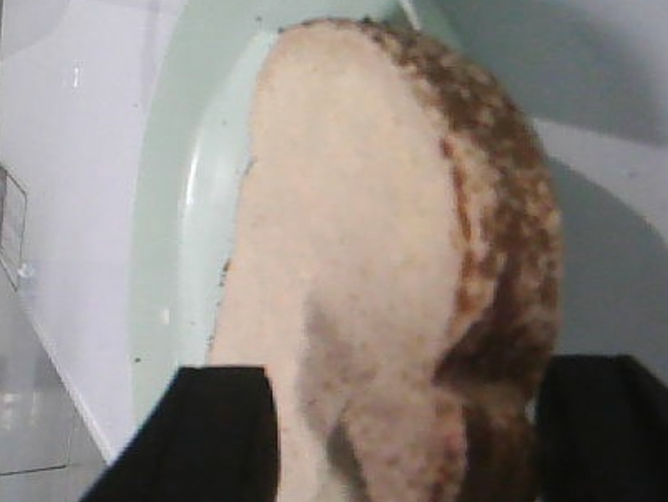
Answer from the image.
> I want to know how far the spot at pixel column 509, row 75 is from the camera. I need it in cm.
15.0 cm
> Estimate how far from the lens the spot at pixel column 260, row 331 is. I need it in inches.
6.2 in
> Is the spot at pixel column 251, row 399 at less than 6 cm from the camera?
No
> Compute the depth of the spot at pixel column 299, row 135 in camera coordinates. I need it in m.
0.141 m
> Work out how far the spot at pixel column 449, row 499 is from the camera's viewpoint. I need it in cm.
10.5 cm
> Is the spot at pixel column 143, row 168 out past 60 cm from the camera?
No
